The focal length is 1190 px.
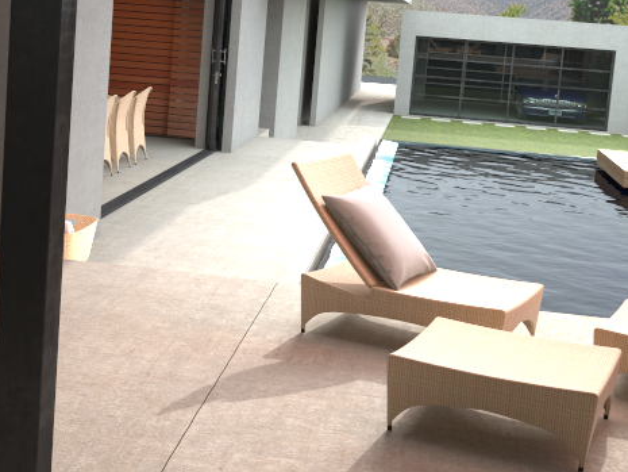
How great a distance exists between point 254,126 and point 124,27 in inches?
154

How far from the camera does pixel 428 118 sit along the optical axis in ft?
104

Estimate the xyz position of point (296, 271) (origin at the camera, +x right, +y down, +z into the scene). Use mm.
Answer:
(-131, 249, 8643)

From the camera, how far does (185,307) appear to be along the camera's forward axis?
6.16 meters

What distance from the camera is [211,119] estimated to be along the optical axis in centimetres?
1511

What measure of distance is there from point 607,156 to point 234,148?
4964mm

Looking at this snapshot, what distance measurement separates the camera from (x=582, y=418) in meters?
4.35

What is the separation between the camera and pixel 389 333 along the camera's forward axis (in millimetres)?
6025

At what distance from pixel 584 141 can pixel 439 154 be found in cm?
1227

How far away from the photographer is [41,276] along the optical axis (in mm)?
2820

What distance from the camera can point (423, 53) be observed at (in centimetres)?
3178

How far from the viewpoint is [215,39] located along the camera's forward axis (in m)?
14.9

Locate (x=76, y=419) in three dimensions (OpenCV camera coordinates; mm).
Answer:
(-880, 678, 4417)

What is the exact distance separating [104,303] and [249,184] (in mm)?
6591

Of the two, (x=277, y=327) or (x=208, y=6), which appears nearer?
(x=277, y=327)

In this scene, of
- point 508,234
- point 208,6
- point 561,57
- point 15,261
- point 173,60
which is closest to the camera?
point 15,261

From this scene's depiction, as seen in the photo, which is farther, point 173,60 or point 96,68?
point 173,60

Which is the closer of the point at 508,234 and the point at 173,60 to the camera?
the point at 508,234

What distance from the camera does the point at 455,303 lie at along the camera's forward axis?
5.53 meters

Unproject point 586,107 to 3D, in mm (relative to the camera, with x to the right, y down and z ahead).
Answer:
(7099, -3372, 31567)

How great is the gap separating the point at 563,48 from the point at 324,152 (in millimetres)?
16961

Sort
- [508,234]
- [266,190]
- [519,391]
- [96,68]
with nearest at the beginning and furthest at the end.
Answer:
1. [519,391]
2. [96,68]
3. [508,234]
4. [266,190]

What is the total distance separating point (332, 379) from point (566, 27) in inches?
1079
